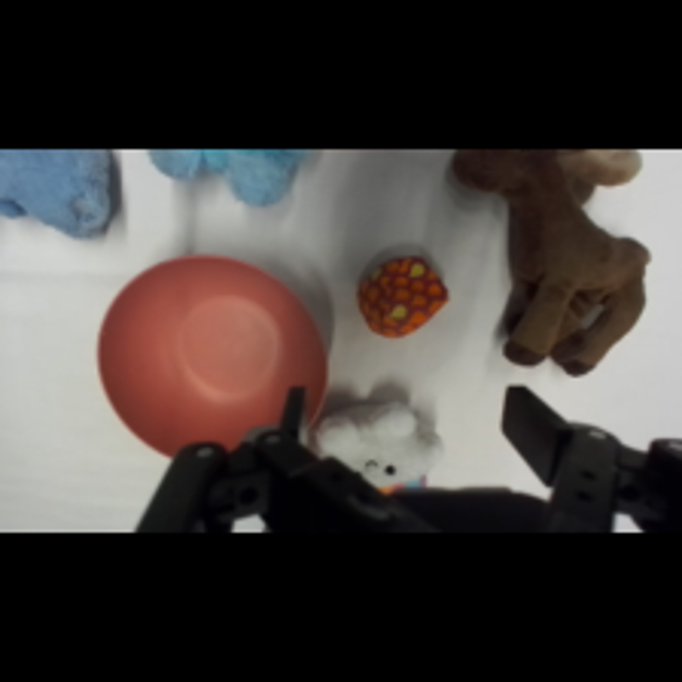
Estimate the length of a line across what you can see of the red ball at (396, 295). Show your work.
Actual size ~ 7.2 cm
Opposite edges: (367, 325), (430, 262)
Size in pixels = sqrt((430 - 367)**2 + (325 - 262)**2) = 89 px
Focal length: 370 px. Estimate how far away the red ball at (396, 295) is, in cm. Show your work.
Depth = focal length * actual size / size in pixels = 370 * 7.2 / 89 = 29.9 cm
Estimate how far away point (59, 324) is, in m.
0.333
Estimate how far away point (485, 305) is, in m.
0.340
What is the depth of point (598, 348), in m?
0.316
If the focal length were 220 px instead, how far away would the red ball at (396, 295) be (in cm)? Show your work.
Depth = focal length * actual size / size in pixels = 220 * 7.2 / 89 = 17.8 cm
